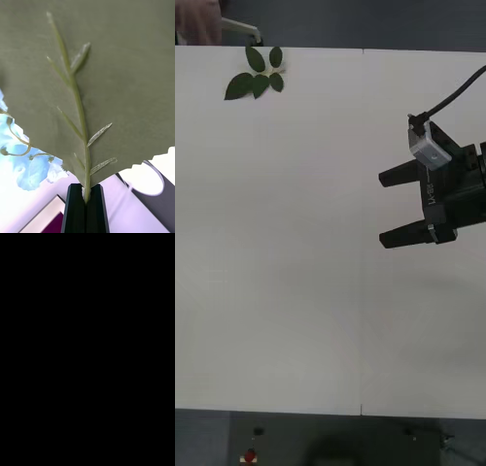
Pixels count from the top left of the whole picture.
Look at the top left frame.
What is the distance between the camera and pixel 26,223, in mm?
1326
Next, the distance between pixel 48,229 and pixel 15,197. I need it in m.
0.421
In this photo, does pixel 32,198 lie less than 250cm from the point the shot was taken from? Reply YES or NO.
YES
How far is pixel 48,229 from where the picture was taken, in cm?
124.7
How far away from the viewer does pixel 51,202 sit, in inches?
56.2
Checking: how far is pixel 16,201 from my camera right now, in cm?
135.0
